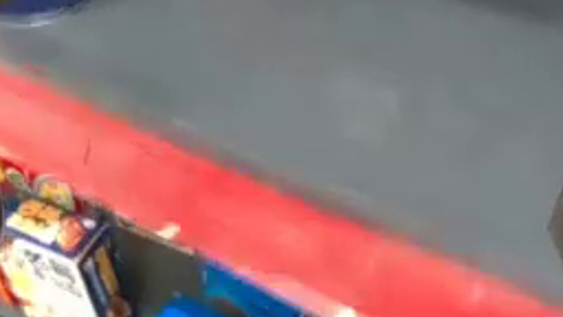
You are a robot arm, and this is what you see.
measured depth of the surface at [181, 69] (cm) = 32.9
depth of the surface at [251, 108] (cm) = 30.8
the surface at [355, 23] depth (from camera) (cm) = 34.3
depth to the surface at [137, 49] (cm) = 34.2
3D distance between the surface at [251, 108] and the surface at [128, 304] (cm) = 39.4
the surface at [49, 161] depth (cm) = 33.9
measured depth of the surface at [265, 82] (cm) = 31.9
camera depth of the surface at [128, 304] (cm) = 64.6
